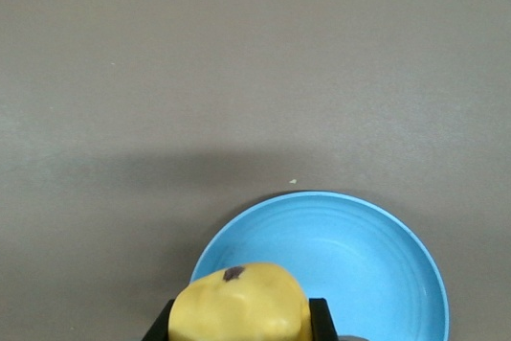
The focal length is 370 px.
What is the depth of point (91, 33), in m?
0.297
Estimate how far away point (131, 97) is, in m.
0.299
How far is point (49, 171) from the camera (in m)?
0.308
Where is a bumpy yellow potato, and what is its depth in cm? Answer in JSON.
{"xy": [240, 323], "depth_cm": 12.6}
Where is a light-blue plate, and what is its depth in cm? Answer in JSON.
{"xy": [350, 254], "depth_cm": 29.1}
